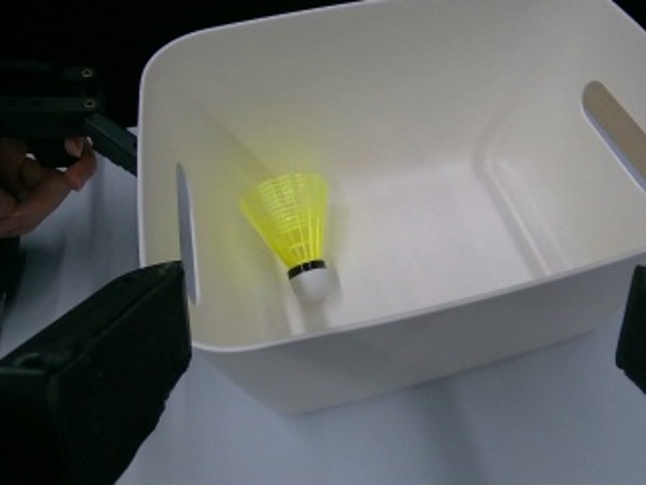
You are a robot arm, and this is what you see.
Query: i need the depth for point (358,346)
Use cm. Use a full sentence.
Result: In camera coordinates, point (358,346) has a depth of 16.3 cm.
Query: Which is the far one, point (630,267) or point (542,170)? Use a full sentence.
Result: As for point (630,267) and point (542,170), the farther away is point (542,170).
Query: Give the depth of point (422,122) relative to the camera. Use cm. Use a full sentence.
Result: The depth of point (422,122) is 32.9 cm.
